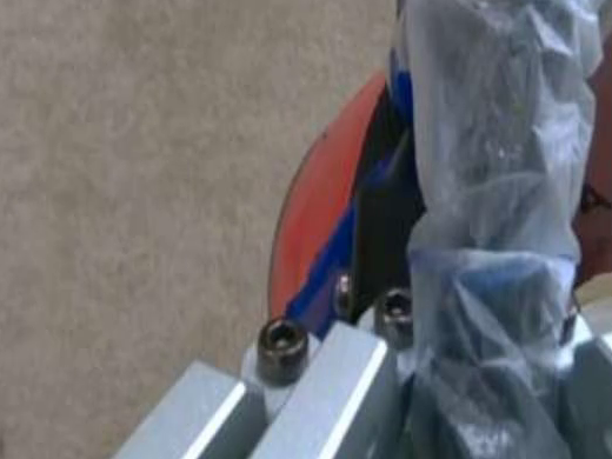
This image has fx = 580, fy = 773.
> How far from the camera would you say the spot at x=306, y=88 is?
23.9 in
> How far from the camera would you say the spot at x=117, y=393 is?
18.5 in
> How far from the camera would you say the spot at x=243, y=274 is?
20.7 in
> How far from the camera would you say the spot at x=120, y=267 is?
19.6 in
